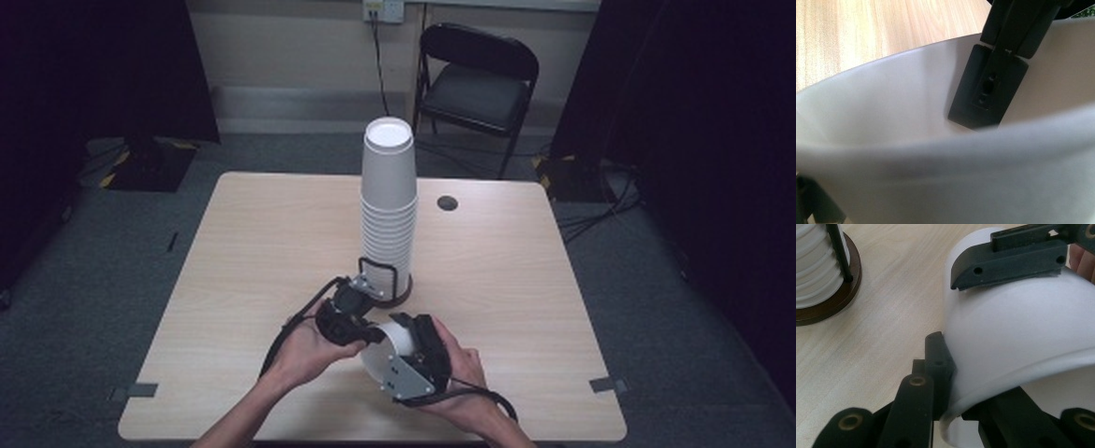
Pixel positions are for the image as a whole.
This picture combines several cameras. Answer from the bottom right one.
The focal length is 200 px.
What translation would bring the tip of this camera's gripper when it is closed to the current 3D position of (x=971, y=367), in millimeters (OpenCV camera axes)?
(9, 5, -38)

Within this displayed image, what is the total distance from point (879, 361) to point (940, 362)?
0.104m

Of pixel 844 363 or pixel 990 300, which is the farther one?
pixel 844 363

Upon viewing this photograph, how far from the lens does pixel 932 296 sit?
200 millimetres

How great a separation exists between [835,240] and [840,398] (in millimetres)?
114

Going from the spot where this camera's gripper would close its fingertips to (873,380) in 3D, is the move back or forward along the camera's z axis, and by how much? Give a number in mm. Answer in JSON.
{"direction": "forward", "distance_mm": 49}

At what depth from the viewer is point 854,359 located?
16.2 centimetres

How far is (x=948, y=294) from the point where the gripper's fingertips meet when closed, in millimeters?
31

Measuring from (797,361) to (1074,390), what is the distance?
194 millimetres

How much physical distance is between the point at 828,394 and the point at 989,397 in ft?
0.446

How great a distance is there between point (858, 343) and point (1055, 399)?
0.493 ft

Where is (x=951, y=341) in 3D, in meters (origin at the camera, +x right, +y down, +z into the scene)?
(0.002, 0.002, 0.092)

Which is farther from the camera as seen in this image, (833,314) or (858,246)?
(858,246)

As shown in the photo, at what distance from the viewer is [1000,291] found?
8.0 centimetres

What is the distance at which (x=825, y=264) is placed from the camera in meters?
0.132

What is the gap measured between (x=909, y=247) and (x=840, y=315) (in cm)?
10.1

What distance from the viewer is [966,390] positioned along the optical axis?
0.073 m

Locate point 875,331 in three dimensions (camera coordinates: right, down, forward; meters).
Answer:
(-0.062, -0.004, 0.174)

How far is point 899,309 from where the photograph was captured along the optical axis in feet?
0.610

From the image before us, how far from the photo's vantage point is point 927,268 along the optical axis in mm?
208

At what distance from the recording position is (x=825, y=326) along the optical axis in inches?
6.43

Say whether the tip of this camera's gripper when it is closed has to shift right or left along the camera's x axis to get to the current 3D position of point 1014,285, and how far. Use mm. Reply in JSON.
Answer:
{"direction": "right", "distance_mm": 26}

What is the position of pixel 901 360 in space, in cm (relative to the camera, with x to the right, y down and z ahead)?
(-3.9, 2.1, 17.2)

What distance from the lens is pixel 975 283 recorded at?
86 millimetres

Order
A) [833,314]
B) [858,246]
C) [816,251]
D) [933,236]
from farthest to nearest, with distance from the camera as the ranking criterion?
[933,236]
[858,246]
[833,314]
[816,251]

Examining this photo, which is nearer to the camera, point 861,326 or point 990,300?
point 990,300

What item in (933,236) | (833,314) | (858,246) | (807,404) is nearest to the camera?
(807,404)
